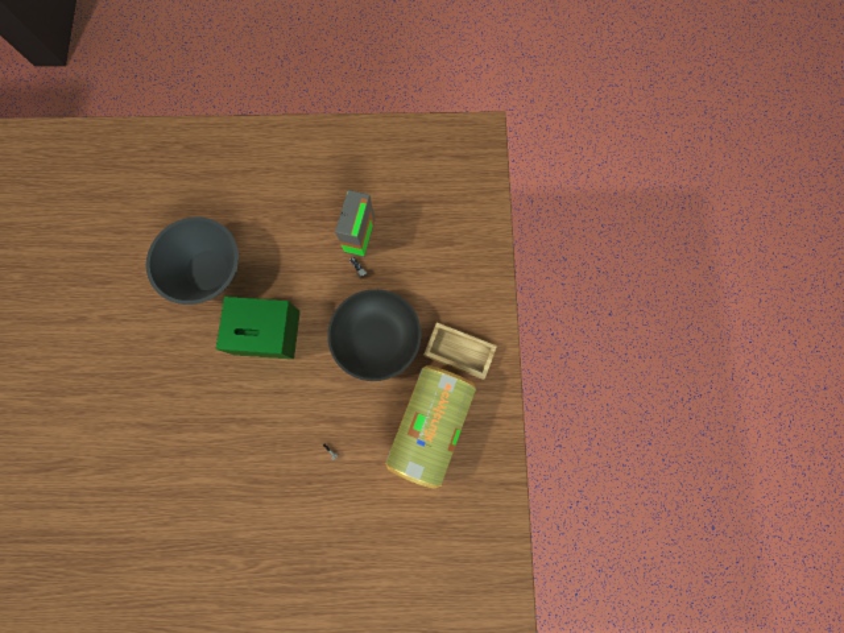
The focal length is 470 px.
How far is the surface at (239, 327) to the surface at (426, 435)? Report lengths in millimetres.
244 millimeters

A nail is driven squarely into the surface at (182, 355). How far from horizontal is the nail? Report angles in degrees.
90°

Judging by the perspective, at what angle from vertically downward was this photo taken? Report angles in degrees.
12°

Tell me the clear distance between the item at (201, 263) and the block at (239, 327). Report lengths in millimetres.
10 millimeters

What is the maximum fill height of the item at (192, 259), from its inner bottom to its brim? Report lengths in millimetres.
40 millimeters

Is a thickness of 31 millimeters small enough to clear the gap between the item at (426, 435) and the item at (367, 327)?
no

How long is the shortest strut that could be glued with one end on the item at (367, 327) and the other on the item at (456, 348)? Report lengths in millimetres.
11 millimeters

